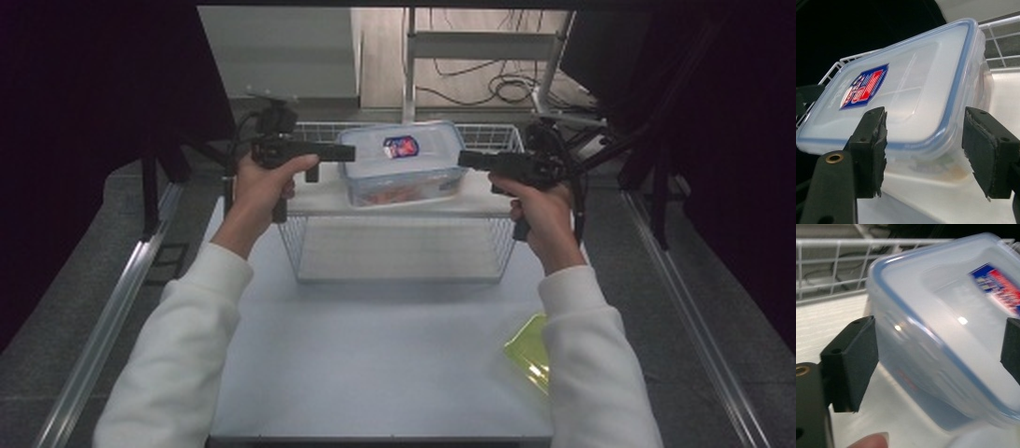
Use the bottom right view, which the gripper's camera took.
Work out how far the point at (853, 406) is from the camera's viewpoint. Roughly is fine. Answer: 8 cm
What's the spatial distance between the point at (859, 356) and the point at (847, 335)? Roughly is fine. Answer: 1 cm
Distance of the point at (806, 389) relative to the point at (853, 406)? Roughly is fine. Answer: 2 cm
